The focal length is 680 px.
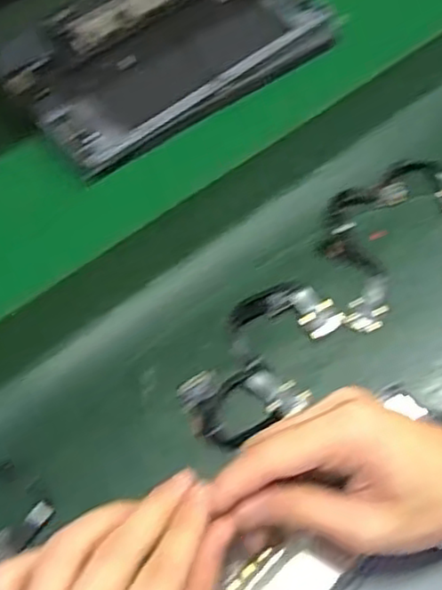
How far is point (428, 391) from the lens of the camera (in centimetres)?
43.1

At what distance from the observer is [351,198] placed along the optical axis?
494mm

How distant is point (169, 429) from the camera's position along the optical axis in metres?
0.419

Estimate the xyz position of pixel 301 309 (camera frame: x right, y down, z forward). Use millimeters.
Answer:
(55, 10, 457)

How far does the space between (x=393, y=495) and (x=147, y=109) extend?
0.371 metres

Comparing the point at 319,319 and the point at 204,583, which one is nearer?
the point at 204,583

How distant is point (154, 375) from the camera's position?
435 millimetres

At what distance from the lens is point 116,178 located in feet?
2.137

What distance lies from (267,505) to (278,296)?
18.5 cm

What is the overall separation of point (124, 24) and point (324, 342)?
33.5 centimetres

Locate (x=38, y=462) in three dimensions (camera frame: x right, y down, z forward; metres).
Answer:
(-0.107, 0.100, 0.413)

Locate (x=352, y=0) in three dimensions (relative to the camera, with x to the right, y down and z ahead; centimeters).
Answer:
(15.0, -33.1, 77.0)

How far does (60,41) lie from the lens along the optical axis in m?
0.587

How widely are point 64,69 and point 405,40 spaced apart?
1.347ft

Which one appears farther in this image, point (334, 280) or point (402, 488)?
point (334, 280)

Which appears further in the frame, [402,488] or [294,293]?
[294,293]

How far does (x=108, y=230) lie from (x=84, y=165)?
15.6 centimetres

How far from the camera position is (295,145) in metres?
0.559

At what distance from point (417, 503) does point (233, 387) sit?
160 millimetres

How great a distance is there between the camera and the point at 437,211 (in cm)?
48.8

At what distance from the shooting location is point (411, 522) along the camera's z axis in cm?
29.9
